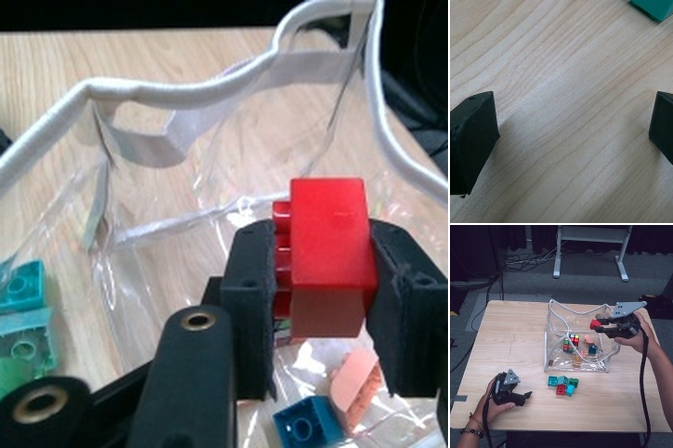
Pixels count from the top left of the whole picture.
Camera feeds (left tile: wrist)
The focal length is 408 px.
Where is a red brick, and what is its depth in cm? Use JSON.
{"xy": [325, 254], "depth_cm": 9.5}
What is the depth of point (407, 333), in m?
0.074
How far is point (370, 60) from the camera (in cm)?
20.0
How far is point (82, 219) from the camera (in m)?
0.333
